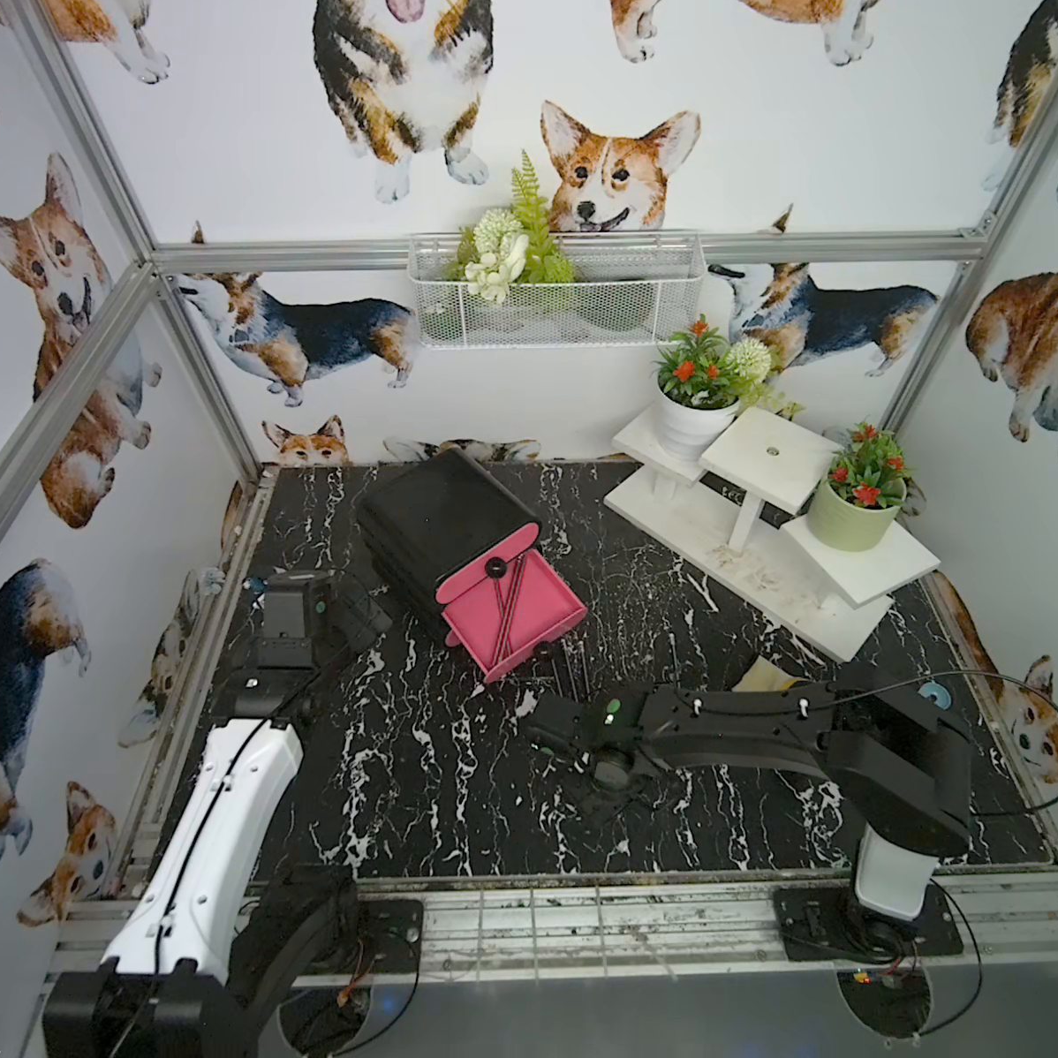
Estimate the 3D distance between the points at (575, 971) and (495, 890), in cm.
12.4
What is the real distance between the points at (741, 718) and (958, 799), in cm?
15.5
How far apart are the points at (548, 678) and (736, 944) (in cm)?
39.1
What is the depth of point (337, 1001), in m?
0.731
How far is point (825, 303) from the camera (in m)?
1.041
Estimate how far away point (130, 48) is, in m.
0.763
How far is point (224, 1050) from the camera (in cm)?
40.1
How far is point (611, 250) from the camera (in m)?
0.926
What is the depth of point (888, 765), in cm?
46.7
